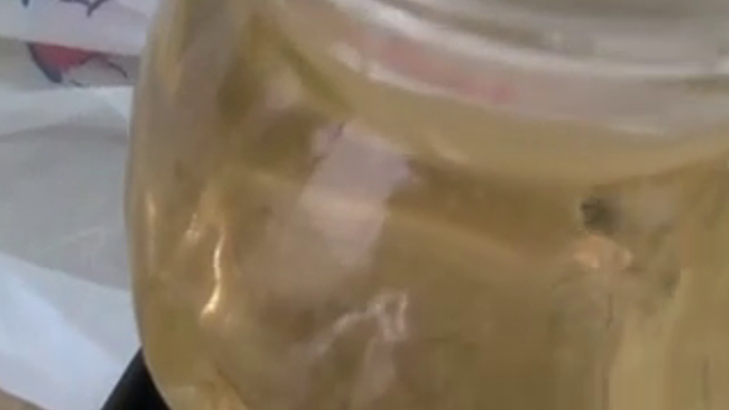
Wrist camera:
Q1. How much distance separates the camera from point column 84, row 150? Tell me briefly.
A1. Point column 84, row 150 lies at roughly 26.7 cm from the camera.

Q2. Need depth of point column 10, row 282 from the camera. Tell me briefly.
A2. Measured from the camera, point column 10, row 282 is 16.1 cm away.

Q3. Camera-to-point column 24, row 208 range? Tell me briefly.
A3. From where the picture was taken, point column 24, row 208 is about 23.7 cm away.

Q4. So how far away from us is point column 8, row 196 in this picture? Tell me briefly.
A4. From where the picture was taken, point column 8, row 196 is about 23.8 cm away.

